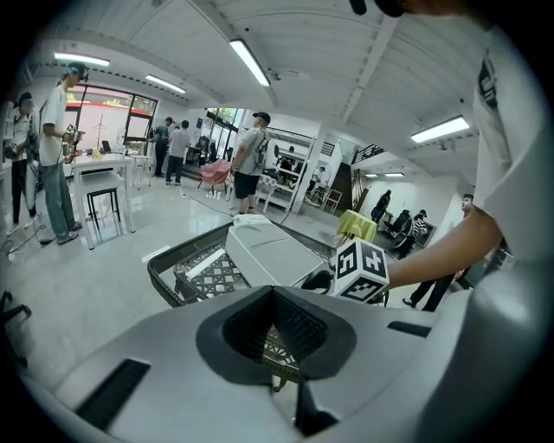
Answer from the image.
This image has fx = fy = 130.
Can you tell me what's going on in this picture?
A wide-angle view shows several people standing around a bright white room, with a dark basket holding a white object in front of the camera and an arm reaching in beside a cube with black-and-white markers.

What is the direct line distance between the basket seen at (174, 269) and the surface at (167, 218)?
About 178 centimeters apart.

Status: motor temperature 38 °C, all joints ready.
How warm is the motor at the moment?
The motor is at 38 °C.

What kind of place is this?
It's a bright indoor workspace with a white ceiling, strip lights and a pale, shiny floor.

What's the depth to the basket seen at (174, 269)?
Depth: 29 centimeters.

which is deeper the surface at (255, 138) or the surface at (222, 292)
The surface at (255, 138) is more distant.

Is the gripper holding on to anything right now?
I can't see it clearly gripping anything, though a dark basket with a white object in it is just ahead.

